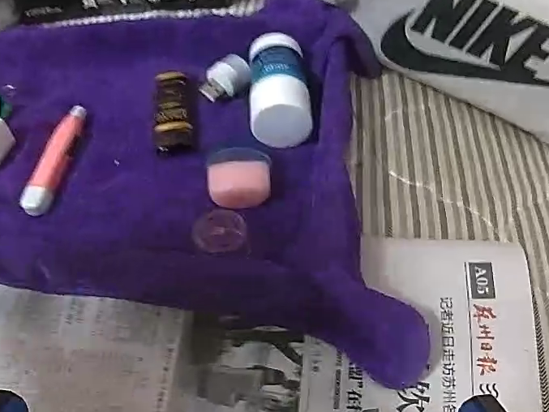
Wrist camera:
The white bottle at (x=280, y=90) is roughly 3.4 centimeters across.
